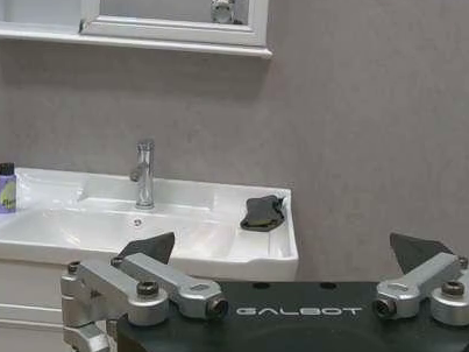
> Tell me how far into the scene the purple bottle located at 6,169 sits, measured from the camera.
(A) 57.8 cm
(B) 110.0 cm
(B)
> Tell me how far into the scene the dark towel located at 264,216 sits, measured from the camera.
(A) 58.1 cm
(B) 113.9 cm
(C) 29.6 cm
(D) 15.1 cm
(B)
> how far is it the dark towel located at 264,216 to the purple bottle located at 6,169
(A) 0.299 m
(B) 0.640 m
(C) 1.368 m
(B)
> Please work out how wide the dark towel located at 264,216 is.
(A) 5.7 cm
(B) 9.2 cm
(B)
